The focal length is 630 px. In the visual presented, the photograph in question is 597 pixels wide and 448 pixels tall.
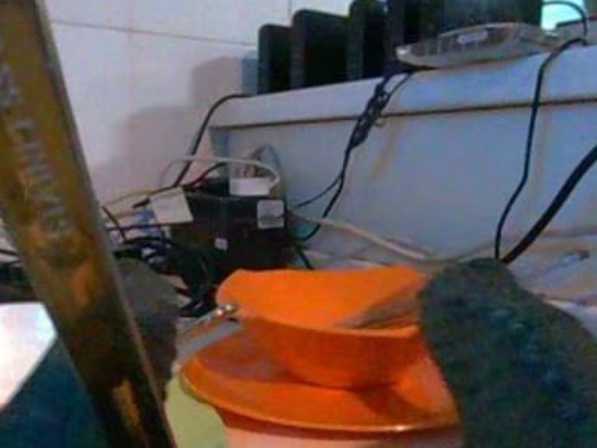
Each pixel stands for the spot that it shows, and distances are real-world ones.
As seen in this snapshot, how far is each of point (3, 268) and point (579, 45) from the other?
1.815ft

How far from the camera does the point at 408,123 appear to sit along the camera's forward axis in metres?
0.623

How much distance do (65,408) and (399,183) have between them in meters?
0.581

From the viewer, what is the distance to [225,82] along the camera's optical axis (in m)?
0.907

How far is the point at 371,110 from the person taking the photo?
57.8cm

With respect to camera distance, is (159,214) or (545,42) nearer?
(545,42)

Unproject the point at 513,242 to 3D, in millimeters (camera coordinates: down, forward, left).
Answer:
(15, 503, -169)

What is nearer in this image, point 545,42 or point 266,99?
point 545,42

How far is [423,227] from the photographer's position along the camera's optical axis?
0.592 meters

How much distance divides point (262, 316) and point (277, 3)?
0.703 m

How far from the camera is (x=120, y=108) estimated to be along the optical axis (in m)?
0.822

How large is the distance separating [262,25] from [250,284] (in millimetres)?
579

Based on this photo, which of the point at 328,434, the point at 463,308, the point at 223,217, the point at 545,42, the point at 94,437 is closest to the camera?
the point at 94,437

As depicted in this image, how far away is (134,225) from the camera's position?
0.836m

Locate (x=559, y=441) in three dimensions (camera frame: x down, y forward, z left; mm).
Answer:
(23, 67, -28)

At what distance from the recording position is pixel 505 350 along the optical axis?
3.10 inches

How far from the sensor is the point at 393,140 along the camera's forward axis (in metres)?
0.640

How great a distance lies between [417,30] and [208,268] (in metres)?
0.337

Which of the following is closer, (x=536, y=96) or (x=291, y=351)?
(x=291, y=351)

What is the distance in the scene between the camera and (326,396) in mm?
382

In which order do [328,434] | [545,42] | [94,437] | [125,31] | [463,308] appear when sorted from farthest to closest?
[125,31], [545,42], [328,434], [463,308], [94,437]

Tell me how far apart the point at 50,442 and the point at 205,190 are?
0.692m

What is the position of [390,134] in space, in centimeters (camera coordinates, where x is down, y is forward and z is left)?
(-9.1, 64.5, -9.2)
